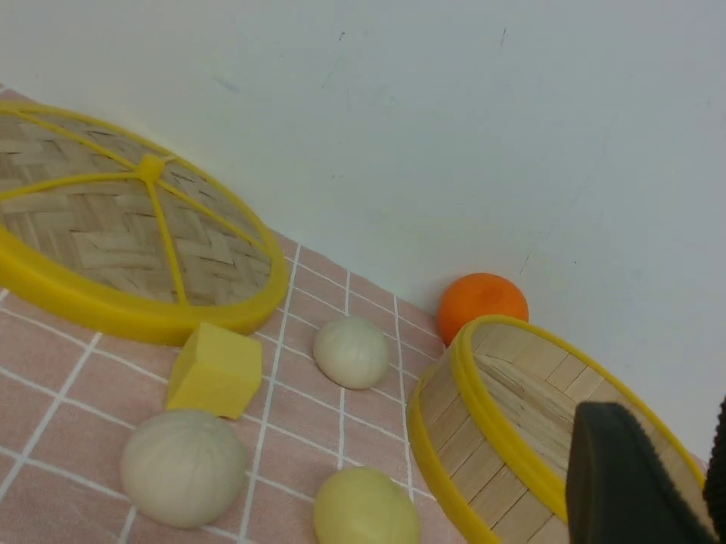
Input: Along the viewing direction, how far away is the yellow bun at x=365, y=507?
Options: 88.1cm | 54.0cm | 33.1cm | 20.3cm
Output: 33.1cm
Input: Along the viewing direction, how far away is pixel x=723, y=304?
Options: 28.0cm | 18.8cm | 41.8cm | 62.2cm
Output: 62.2cm
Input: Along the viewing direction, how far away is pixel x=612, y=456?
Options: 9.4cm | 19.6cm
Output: 9.4cm
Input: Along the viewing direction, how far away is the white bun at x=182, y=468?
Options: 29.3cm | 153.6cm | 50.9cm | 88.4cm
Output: 29.3cm
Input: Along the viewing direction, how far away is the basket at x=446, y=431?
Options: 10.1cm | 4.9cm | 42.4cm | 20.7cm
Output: 42.4cm
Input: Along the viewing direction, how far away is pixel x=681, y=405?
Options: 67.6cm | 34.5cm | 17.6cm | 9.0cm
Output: 67.6cm
